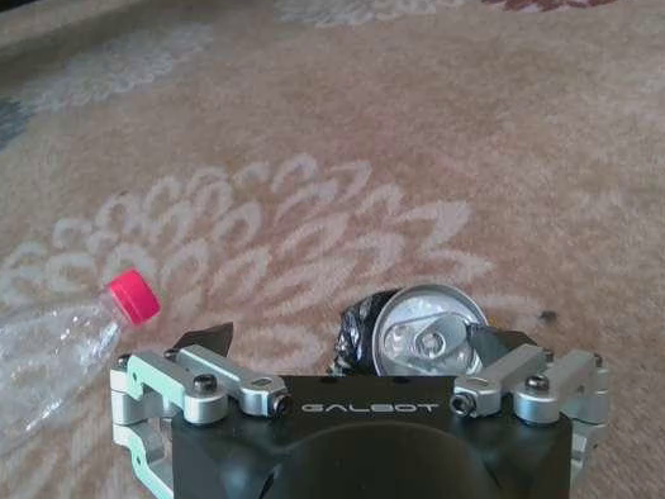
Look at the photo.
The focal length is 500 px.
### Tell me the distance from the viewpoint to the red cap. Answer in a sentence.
The red cap sits about 28.4 centimetres away.

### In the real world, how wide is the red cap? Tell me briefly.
Around 2.0 centimetres, I'd say.

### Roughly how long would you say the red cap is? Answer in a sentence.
I'd guess 3.1 centimetres.

